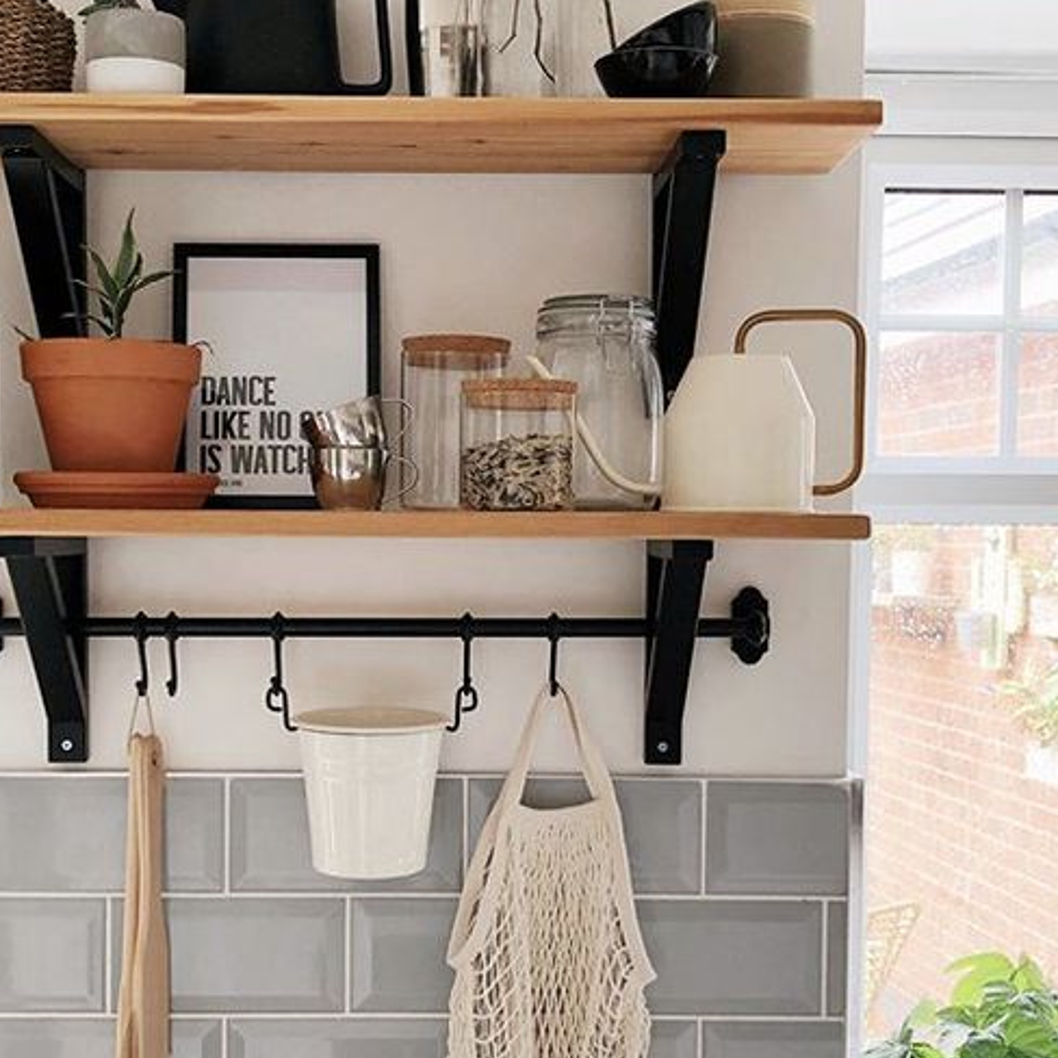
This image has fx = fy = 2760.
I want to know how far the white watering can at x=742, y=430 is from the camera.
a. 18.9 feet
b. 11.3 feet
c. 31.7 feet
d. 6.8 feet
d. 6.8 feet
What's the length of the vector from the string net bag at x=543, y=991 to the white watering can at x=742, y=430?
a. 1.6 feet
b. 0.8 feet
a. 1.6 feet
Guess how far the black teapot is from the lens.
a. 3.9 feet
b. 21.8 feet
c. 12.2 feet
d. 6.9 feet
d. 6.9 feet
